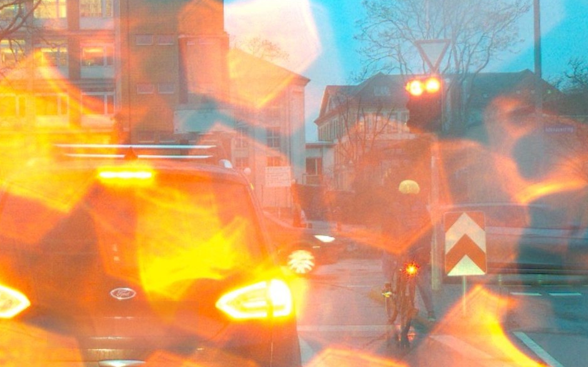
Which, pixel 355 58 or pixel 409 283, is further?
pixel 355 58

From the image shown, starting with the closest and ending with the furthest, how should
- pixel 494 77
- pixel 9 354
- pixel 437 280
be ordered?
pixel 9 354, pixel 437 280, pixel 494 77

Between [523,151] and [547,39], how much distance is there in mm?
1317

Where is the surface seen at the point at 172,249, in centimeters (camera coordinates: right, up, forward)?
(-57, -30, 471)

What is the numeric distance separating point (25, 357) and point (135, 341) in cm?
51

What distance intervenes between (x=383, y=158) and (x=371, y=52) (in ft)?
11.4

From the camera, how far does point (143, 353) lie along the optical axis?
15.2ft

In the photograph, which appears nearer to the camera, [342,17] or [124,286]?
[124,286]

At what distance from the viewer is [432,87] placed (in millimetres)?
12724

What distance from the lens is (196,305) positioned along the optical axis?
469 cm

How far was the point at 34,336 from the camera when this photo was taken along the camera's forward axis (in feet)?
14.8

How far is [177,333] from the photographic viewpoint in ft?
15.3

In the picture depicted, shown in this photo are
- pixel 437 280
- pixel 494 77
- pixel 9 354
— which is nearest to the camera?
pixel 9 354

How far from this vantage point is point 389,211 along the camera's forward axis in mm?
12779

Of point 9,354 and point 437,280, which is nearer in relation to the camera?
point 9,354

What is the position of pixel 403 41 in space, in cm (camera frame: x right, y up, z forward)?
(136, 168, 1276)

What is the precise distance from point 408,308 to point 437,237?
0.91m

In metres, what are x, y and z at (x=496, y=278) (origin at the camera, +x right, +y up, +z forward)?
(2.48, -1.11, 12.66)

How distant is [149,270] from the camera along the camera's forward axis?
4693 millimetres

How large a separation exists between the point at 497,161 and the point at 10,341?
9.09 metres

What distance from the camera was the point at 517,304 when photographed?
15.3 metres

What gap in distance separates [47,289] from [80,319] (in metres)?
0.21

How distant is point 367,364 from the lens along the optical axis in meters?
12.6
